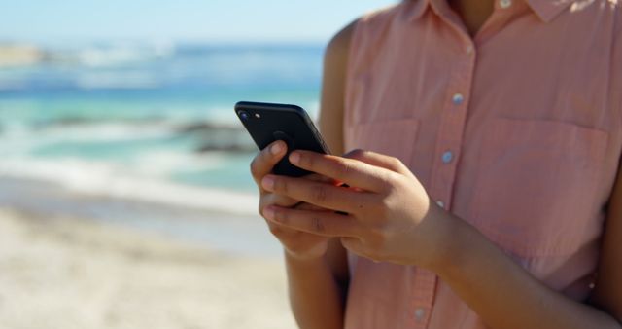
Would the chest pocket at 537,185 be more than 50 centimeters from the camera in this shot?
yes

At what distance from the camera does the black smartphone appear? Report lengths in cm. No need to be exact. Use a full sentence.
The distance from the camera to the black smartphone comes out to 106 centimeters.

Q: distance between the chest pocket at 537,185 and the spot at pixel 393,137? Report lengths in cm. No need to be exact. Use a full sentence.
In the real scene, the chest pocket at 537,185 and the spot at pixel 393,137 are separated by 17 centimeters, point to point.

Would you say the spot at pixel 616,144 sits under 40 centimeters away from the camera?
no

